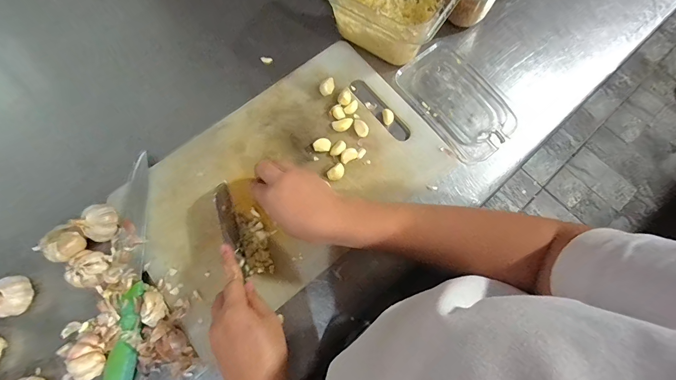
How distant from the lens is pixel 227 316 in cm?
31.7

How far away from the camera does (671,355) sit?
0.152 m

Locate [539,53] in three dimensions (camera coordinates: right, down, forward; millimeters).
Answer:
(306, -208, 504)

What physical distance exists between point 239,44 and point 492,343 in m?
0.522

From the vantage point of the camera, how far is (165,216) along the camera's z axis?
425 mm

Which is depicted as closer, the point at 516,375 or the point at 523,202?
the point at 516,375

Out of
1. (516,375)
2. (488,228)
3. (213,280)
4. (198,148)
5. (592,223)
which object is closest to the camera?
(516,375)

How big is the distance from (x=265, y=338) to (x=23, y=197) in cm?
40.1

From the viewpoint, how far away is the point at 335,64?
0.488 meters

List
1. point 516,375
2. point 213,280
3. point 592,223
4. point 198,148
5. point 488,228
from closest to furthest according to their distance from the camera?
point 516,375
point 488,228
point 213,280
point 198,148
point 592,223

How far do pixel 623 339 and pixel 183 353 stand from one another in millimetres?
401

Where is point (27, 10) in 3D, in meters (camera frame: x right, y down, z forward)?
(-0.504, -0.292, 0.541)

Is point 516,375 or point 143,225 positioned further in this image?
point 143,225

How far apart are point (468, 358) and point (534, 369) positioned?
32mm

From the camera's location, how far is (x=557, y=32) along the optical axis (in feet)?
1.665

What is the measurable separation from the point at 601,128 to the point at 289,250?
163.8 cm

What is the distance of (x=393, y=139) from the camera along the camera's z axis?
1.488 feet

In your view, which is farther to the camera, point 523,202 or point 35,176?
point 523,202

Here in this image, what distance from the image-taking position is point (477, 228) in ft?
1.040

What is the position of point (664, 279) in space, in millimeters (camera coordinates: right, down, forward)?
(202, 55, 205)

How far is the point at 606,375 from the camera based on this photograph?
0.510 feet

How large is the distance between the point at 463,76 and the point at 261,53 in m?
0.306

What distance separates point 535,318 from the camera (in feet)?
0.621
